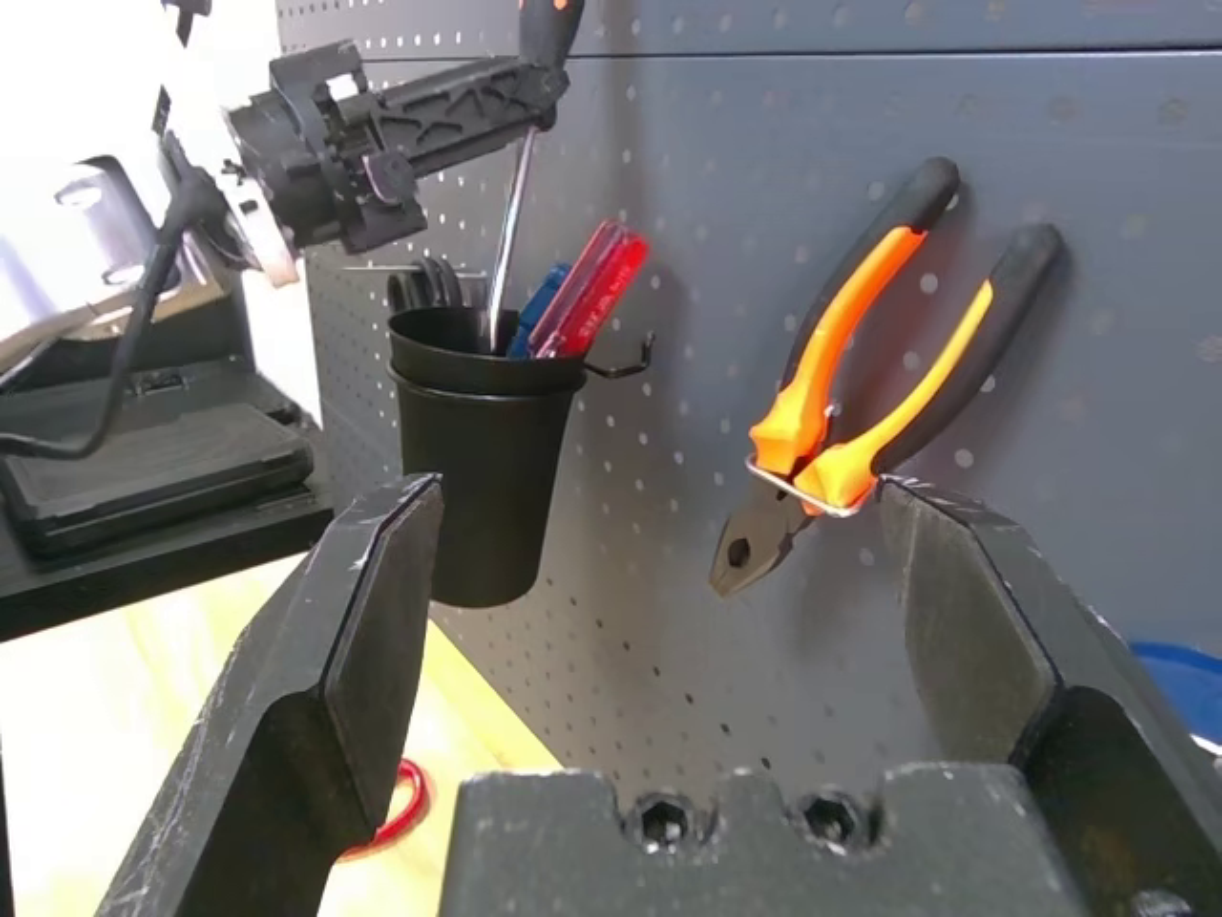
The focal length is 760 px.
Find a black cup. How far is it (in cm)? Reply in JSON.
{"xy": [476, 447], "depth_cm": 30.2}
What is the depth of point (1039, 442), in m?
0.218
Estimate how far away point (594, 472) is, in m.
0.399
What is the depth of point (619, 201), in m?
0.337
